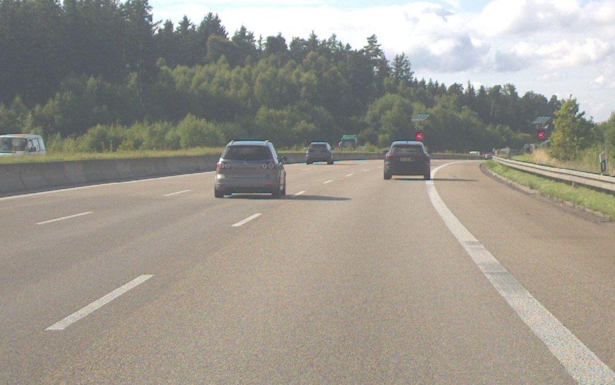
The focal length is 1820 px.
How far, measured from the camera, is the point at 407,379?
37.8 ft

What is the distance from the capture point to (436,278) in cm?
1988

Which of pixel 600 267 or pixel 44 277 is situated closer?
pixel 44 277

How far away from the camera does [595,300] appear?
17.2 metres

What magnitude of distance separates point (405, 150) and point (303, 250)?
5015cm

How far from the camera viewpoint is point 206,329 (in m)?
14.6

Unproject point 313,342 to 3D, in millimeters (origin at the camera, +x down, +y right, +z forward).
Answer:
(1110, 48, 13630)

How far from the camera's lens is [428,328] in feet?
48.3

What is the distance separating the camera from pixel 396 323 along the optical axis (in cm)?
1503

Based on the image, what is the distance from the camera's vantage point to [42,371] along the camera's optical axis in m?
11.9

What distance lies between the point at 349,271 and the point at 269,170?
26311 mm

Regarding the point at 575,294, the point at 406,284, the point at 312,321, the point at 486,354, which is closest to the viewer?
the point at 486,354

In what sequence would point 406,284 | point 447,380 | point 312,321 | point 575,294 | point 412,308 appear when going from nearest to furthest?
point 447,380, point 312,321, point 412,308, point 575,294, point 406,284

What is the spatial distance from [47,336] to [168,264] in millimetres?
7969

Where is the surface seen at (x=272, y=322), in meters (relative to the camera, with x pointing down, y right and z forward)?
(1.07, -0.28, 15.19)

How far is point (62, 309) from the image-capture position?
16.2 metres

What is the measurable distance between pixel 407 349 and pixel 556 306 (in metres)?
3.71

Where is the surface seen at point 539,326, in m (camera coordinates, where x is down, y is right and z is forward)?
(1.07, 1.88, 14.76)

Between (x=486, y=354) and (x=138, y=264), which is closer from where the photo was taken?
(x=486, y=354)

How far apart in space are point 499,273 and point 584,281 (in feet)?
4.56

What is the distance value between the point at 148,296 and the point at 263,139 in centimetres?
2996

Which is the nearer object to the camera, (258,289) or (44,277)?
(258,289)

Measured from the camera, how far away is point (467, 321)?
15333 millimetres
